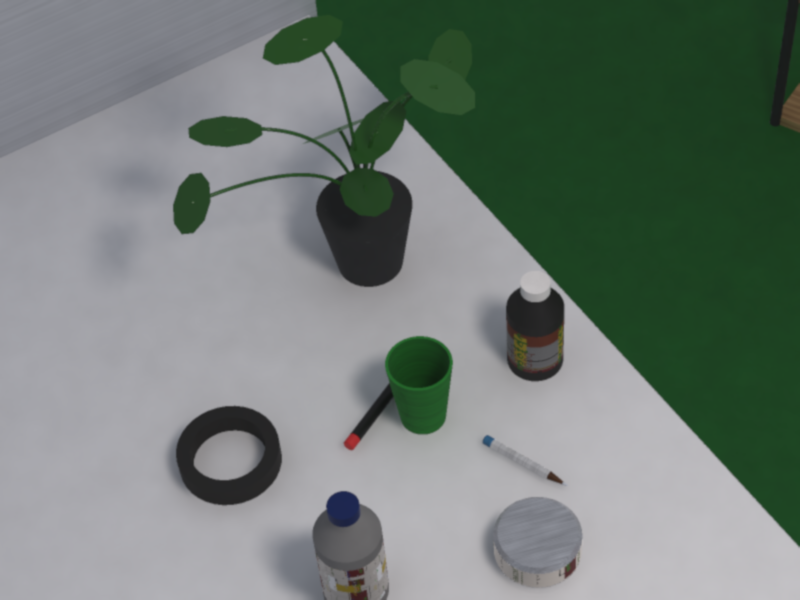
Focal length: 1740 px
does the bottle located at x=350, y=550 sit further than 100 cm away from the lens
(yes/no)

yes

Range to the pencil located at x=521, y=459?

174 cm

Please report the distance between the lens and the marker located at x=369, y=418.

178 cm

Give me the range from the camera to the spot at pixel x=250, y=122.

175 cm

Guess how far the spot at pixel x=92, y=461 is from the lens.

179 cm

camera to the spot at pixel x=489, y=71 distance pls

306 cm

